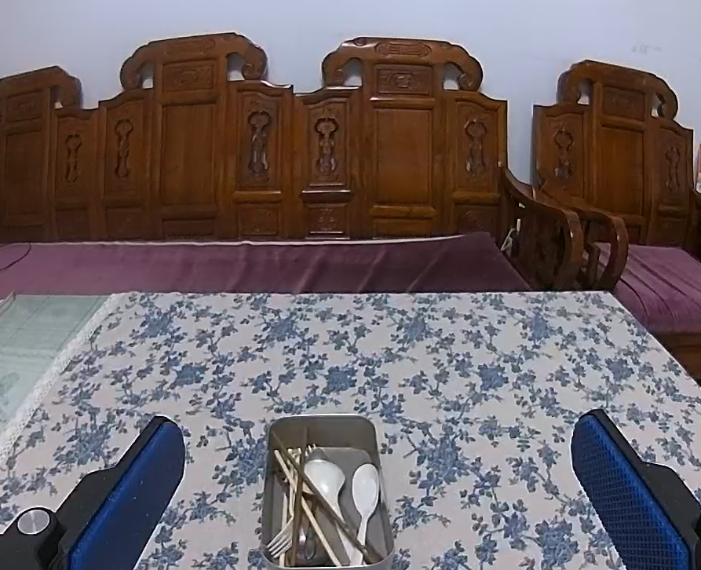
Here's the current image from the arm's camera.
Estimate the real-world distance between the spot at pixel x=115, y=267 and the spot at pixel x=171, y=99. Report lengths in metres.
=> Somewhere around 0.59 m.
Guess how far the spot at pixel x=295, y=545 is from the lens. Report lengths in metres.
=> The depth is 0.43 m.
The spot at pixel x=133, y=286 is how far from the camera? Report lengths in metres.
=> Depth: 1.22 m.
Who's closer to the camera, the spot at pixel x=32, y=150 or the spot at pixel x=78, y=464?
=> Closer: the spot at pixel x=78, y=464
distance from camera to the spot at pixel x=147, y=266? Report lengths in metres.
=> 1.33 m or so.
